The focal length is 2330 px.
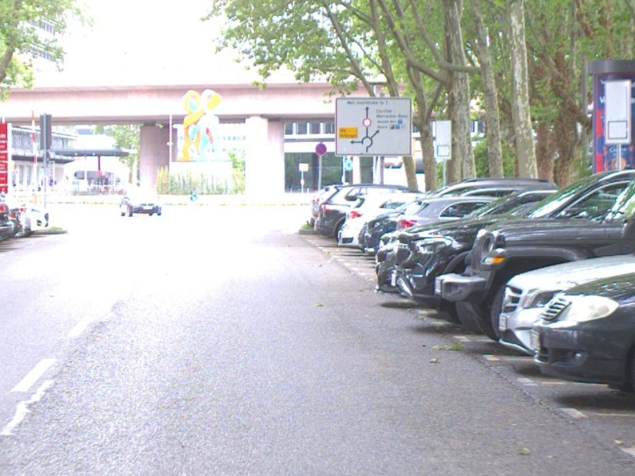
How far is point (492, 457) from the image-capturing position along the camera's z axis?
13686 mm

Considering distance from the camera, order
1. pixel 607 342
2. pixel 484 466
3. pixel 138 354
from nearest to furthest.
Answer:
pixel 484 466 → pixel 607 342 → pixel 138 354

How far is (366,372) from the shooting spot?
1963 centimetres

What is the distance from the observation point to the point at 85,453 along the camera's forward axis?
1353cm

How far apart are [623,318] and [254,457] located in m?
3.94

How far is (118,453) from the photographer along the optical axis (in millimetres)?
13609

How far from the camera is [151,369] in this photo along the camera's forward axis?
776 inches

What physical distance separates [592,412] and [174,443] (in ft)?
12.4

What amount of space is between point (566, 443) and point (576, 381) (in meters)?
2.22

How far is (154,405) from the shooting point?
54.3 feet

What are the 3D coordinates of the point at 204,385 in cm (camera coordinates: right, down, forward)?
(-89, 115, 1829)

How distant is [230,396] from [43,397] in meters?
1.40

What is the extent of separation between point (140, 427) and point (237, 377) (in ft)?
13.3

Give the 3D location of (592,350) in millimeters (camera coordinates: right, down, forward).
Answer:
(1941, 785, 16477)

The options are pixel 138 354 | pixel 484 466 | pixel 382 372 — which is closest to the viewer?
pixel 484 466

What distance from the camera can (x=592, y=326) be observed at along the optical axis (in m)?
16.5

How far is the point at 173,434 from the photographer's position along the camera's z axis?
47.9 ft

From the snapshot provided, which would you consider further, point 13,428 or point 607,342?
point 607,342

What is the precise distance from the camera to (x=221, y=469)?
12.8m

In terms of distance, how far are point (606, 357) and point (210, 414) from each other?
2835 millimetres

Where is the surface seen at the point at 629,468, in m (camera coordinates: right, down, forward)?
(1.78, 1.31, 13.29)

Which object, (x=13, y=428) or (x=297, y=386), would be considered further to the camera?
(x=297, y=386)
